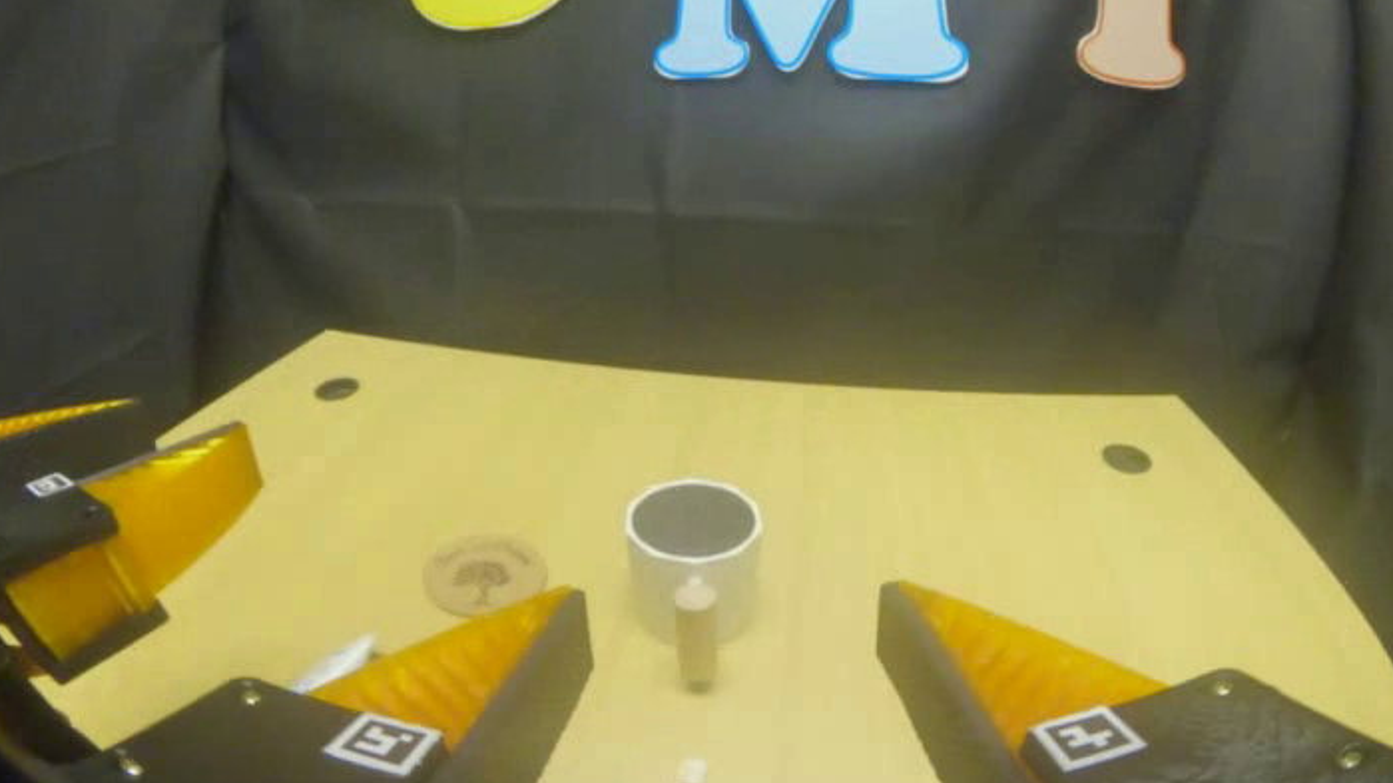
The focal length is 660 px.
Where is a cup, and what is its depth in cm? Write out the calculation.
Location: (690, 517)
Endpoints: (630, 560), (756, 560)
Span in the image = 756 - 630 = 126 px
Real span ≈ 6.6 cm
Distance = focal length · real span / span in the image = 660 · 6.6 / 126 = 34.6 cm
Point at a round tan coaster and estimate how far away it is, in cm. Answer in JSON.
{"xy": [487, 572], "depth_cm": 38.1}
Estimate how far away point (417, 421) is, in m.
0.555
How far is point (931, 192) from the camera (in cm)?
64.8
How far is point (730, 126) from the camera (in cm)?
66.7
